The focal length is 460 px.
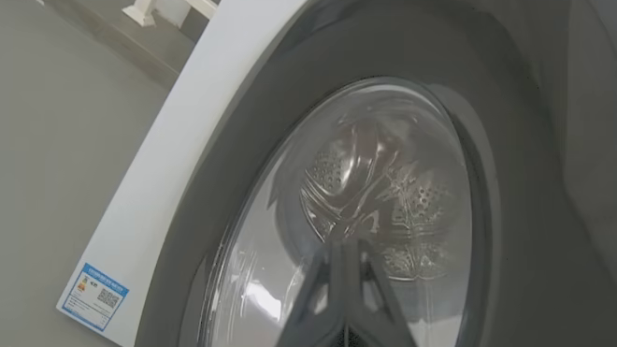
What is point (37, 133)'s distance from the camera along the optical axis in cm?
96.6

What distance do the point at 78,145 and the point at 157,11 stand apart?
0.49 metres

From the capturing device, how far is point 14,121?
950mm

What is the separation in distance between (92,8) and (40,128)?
498mm

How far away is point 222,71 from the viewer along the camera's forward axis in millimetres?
499

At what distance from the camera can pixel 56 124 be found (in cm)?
101.8

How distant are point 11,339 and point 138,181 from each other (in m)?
0.34

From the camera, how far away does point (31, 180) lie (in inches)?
34.50

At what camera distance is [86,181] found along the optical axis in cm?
95.8

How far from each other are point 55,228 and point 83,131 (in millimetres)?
299

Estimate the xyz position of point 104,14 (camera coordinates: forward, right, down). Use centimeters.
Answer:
(133.0, -56.5, -44.0)

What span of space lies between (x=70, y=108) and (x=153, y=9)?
1.296ft

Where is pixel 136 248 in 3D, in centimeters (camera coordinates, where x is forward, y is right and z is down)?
(60.1, -22.2, 9.8)

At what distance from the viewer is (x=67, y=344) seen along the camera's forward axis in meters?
0.70

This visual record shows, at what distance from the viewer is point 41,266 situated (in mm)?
765

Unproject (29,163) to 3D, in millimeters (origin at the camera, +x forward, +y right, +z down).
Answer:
(902, -532, -18)

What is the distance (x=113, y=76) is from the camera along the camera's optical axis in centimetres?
124.3

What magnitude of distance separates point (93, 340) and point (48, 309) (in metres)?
0.08
